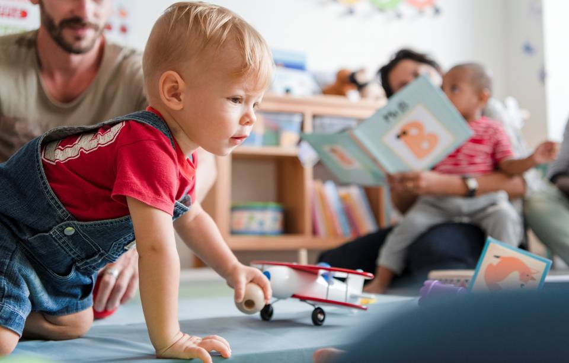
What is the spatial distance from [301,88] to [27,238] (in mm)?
1772

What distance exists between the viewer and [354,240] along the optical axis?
1831 millimetres

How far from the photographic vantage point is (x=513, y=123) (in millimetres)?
2148

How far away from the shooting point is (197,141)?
73 cm

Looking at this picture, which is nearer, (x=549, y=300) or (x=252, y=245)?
(x=549, y=300)

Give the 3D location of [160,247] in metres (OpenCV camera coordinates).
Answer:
(-0.14, 0.07, 0.63)

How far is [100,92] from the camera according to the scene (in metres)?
1.21

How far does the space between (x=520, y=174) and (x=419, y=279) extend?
0.46 metres

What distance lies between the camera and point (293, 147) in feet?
7.62

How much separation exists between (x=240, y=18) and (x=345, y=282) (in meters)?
0.44

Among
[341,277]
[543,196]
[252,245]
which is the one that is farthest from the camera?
[252,245]

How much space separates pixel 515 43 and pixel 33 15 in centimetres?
228

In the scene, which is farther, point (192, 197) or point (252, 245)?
point (252, 245)

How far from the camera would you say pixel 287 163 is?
2.48 metres

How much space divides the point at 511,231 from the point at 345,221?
953 mm

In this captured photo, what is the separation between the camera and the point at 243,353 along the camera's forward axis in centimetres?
63

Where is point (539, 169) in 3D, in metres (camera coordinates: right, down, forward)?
(0.89, -0.04, 2.01)

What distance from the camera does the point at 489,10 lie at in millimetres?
2992

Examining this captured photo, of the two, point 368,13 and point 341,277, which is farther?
point 368,13

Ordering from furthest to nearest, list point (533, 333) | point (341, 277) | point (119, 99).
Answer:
point (119, 99) → point (341, 277) → point (533, 333)

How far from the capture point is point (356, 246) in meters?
1.77

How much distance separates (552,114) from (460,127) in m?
1.54

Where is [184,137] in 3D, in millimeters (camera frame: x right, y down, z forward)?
(-127, -56, 727)
